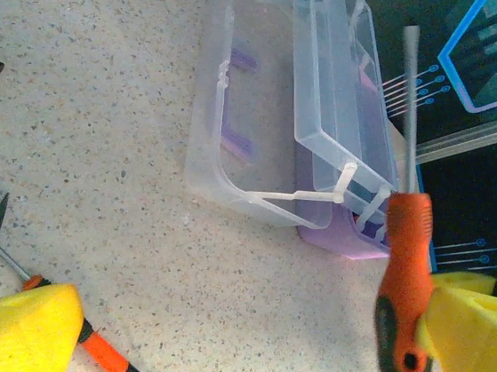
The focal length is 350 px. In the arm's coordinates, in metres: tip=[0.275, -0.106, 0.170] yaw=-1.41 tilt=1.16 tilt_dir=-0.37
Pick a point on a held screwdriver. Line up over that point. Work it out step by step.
Held screwdriver: pixel (405, 276)
Where the gripper would land: (36, 320)
Error right in the picture ≈ 0.112 m
Error up in the picture ≈ 0.021 m
Picture right, in the arm's axes = (cos(yaw), sin(yaw)) = (cos(-1.41), sin(-1.41)) = (0.160, -0.987)
Picture up, in the arm's axes = (-sin(yaw), cos(yaw)) = (0.987, 0.160)
Move = error right × picture right + error up × picture up = 0.112 × (0.160, -0.987) + 0.021 × (0.987, 0.160) = (0.039, -0.107) m
Target = tip + move = (0.275, -0.106) + (0.039, -0.107) = (0.314, -0.213) m
Length of the move = √(0.039² + (-0.107)²) = 0.114 m
Lined up before the move (within 0.02 m)? 0.114 ≥ 0.02, so no
